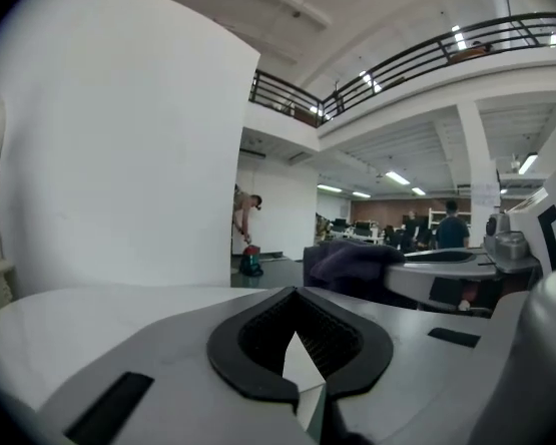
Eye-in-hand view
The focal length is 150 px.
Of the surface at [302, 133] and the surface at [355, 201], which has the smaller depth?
The surface at [302, 133].

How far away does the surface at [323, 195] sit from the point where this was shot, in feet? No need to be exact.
17 feet.

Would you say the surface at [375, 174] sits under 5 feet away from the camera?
No.

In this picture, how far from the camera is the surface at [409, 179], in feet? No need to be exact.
12 feet.

